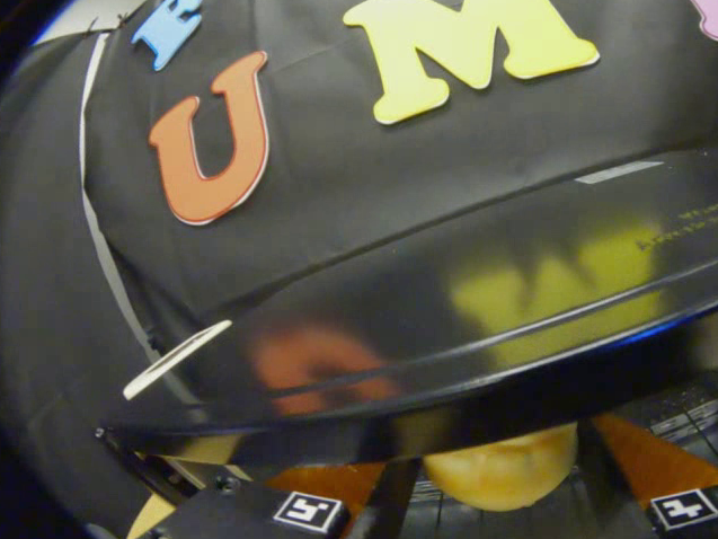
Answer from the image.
Question: The spot at pixel [568, 132] is how far from the camera (mm)?
Answer: 401 mm.

Question: Tell me how far into the scene the spot at pixel [461, 390] sits, measured from the camera. In mm, please.
Answer: 63 mm.

Question: Work out how far the spot at pixel [664, 489] is from the camera's viewpoint. In mm, please.
Answer: 54 mm.

Question: In terms of distance to the camera, which is greater: the spot at pixel [391, 194] or the spot at pixel [299, 460]?
Answer: The spot at pixel [391, 194].

